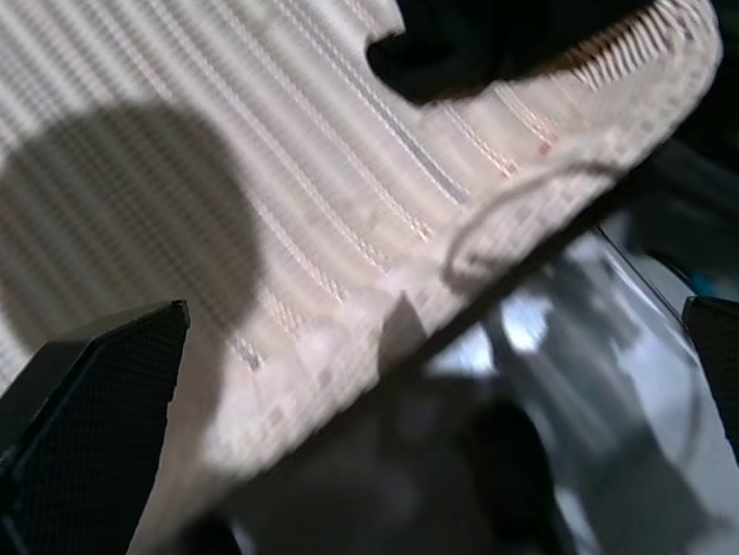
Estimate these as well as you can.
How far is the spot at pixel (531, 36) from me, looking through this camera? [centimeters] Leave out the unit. 25.4
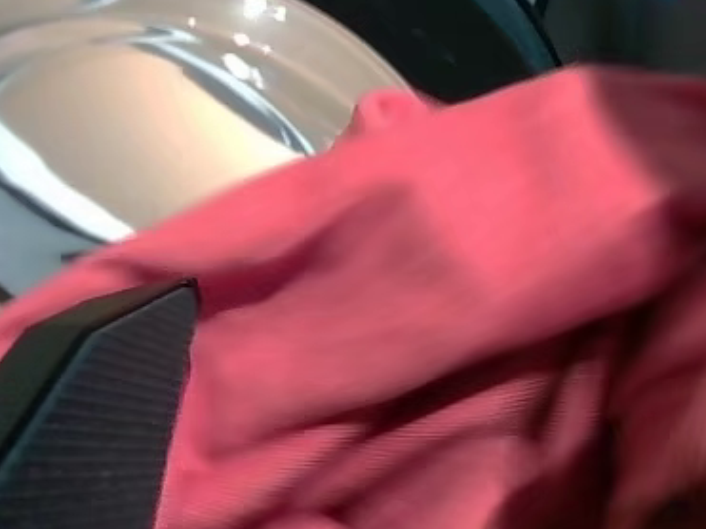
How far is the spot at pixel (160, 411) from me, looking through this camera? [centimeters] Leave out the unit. 10.2
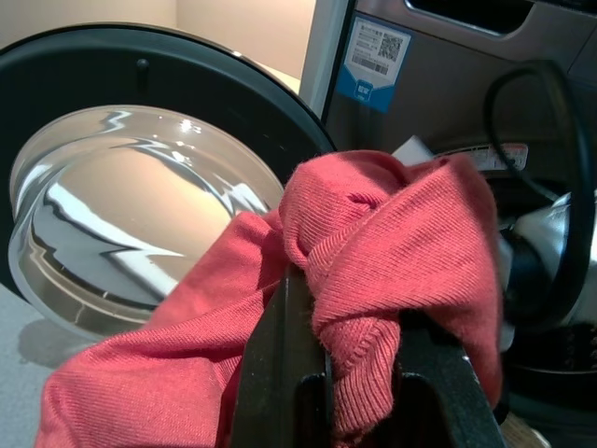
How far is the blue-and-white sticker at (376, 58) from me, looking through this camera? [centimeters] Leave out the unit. 34.4
